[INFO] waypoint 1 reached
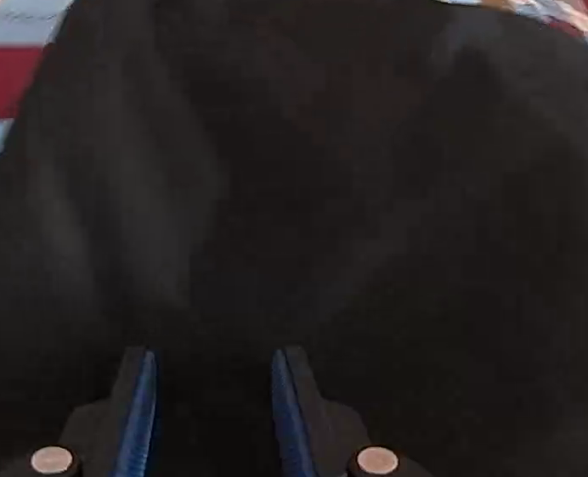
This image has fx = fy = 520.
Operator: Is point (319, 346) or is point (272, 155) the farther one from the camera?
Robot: point (272, 155)
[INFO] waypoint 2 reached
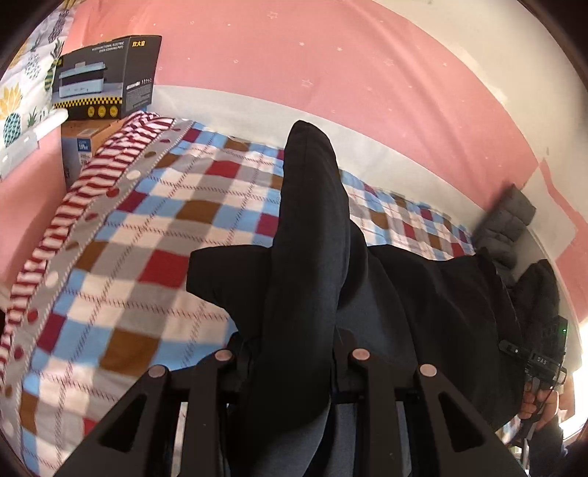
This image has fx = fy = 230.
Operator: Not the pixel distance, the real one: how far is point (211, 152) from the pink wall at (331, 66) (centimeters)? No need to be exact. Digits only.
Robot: 43
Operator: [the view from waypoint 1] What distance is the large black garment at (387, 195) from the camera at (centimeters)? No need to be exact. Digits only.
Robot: 17
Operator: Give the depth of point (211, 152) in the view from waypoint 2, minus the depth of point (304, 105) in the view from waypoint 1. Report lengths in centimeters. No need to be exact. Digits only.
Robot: 34
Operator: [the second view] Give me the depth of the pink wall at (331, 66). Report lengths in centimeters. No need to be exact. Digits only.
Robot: 48
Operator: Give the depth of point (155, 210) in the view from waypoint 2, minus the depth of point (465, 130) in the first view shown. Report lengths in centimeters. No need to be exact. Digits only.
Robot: 18
